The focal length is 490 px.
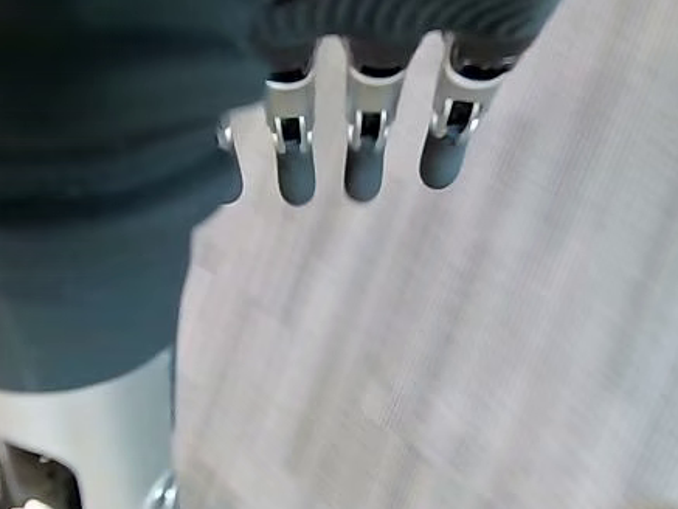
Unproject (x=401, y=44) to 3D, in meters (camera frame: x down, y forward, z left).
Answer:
(-0.026, 0.066, -0.007)

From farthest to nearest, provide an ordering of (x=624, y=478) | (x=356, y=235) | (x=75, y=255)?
1. (x=356, y=235)
2. (x=624, y=478)
3. (x=75, y=255)

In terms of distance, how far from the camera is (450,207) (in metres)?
0.796

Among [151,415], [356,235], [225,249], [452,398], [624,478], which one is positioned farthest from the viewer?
[225,249]

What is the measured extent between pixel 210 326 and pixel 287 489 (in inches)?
16.68

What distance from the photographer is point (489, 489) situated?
64.5 centimetres

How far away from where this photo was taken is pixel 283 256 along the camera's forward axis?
1.010 metres

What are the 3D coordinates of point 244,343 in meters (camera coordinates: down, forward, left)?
(0.191, 1.017, 0.201)

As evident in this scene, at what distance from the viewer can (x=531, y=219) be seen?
714mm

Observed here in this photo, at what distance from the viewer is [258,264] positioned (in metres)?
1.059

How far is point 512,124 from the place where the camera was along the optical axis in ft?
2.524

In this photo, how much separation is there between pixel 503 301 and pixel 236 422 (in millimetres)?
576

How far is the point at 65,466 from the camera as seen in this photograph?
67 mm

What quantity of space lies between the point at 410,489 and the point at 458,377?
0.178 meters

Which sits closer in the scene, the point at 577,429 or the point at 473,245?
the point at 577,429

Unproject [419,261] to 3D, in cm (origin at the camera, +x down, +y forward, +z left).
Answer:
(1.3, 80.6, -12.6)

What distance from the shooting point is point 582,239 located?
2.188ft

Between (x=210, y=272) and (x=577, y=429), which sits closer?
(x=577, y=429)

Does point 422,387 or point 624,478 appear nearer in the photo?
point 624,478

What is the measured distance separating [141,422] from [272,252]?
976mm

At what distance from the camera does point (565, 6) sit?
76.9cm

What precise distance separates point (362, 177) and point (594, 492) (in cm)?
57.1

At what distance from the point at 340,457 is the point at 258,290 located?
0.394 metres
